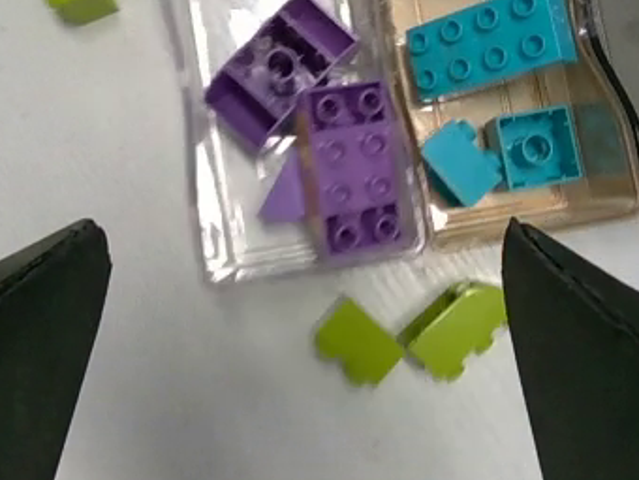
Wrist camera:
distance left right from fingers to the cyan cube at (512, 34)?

2.9 in to the right.

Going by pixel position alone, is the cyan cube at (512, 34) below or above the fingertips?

Above.

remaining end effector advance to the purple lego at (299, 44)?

~5.3 in.

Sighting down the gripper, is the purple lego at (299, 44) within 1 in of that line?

No.

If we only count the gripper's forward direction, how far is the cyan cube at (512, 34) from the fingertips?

~5.4 in.

